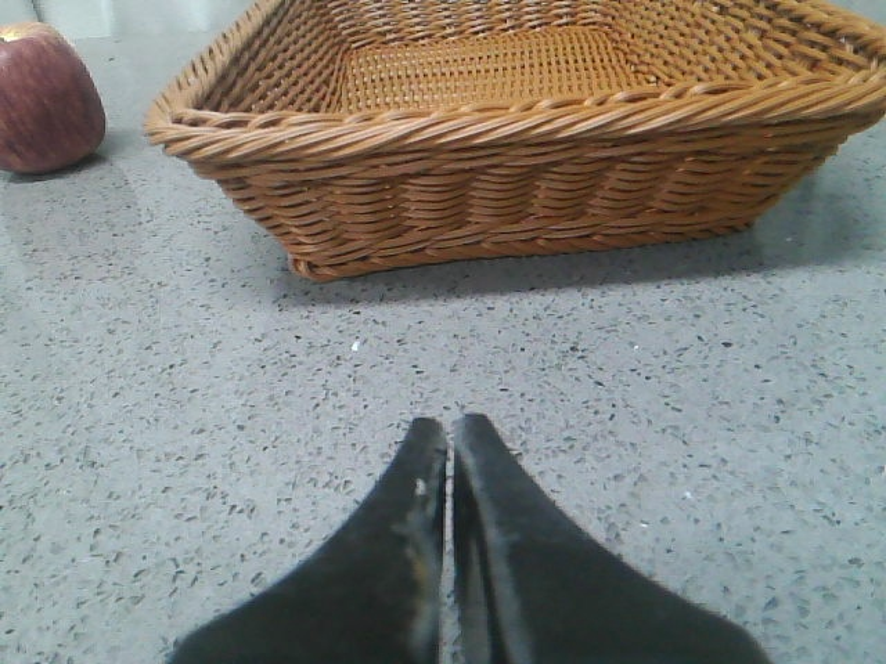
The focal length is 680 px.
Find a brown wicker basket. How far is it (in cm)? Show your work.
Location: (526, 125)
Edge pixels: (150, 140), (845, 140)
Span in pixels = 845 - 150 = 695 px
True span ≈ 20.7 cm
Distance from the camera = focal length × true span / span in pixels = 680 × 20.7 / 695 = 20.3 cm
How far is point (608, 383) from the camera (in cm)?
19.4
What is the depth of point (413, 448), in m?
0.097
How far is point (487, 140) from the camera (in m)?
0.189
